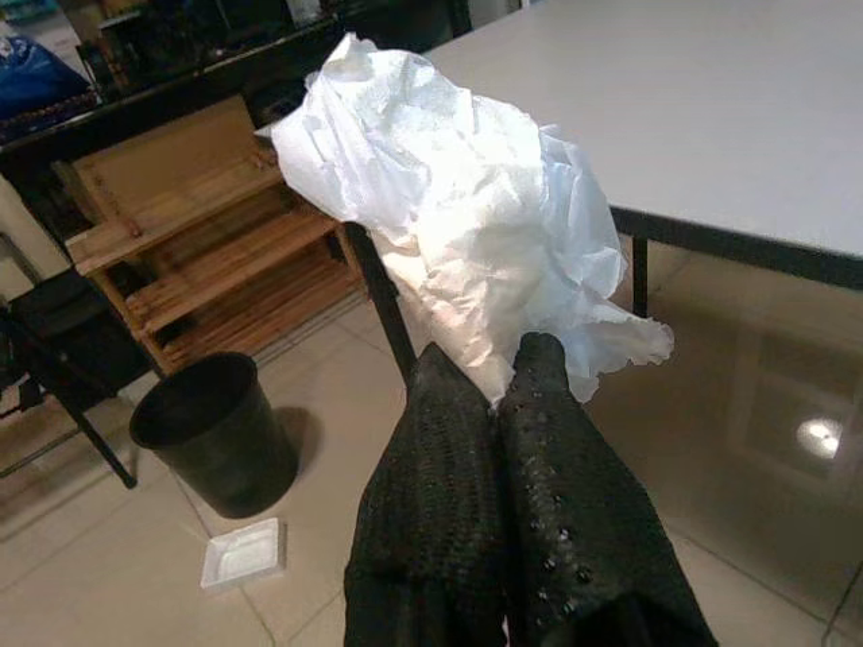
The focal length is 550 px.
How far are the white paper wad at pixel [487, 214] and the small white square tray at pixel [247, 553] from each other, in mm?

~1055 mm

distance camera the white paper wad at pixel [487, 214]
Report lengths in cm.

~8.2 cm

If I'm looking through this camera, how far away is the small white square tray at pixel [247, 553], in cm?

~98.4 cm

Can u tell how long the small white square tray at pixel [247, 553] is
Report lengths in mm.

~150 mm

